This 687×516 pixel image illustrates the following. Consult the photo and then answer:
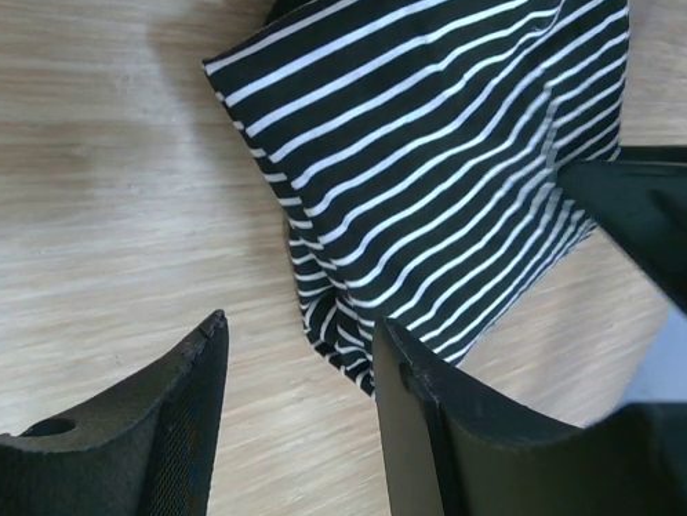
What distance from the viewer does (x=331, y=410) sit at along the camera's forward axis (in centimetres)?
30.2

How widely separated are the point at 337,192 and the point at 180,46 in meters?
0.07

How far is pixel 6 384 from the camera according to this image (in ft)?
0.57

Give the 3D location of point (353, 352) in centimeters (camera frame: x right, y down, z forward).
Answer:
(0.4, 4.1, 23.4)

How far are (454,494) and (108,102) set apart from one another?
0.451 feet

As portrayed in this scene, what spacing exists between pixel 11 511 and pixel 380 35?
15.1 cm

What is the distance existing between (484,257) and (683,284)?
7.8cm

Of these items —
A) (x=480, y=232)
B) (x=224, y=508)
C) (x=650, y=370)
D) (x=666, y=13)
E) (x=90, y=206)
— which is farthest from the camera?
(x=650, y=370)

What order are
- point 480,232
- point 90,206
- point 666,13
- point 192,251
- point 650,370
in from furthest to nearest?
point 650,370 > point 666,13 > point 480,232 > point 192,251 > point 90,206

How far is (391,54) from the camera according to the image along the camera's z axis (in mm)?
164

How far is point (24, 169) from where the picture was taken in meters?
0.15

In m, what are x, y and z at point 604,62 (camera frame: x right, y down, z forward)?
(0.111, -0.083, 0.234)

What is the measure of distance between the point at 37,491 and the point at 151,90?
0.14 meters

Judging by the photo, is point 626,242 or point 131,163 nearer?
point 131,163

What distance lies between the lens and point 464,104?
194 millimetres

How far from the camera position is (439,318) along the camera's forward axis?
0.23 metres

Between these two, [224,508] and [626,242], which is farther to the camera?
[224,508]

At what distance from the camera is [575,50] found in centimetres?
22.4

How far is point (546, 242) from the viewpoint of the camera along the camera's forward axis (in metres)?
0.25

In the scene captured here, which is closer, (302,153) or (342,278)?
(302,153)

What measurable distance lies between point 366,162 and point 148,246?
7.9 cm

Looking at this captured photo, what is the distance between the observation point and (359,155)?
0.570 feet

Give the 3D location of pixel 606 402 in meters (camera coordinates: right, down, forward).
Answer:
(0.312, 0.172, 0.657)
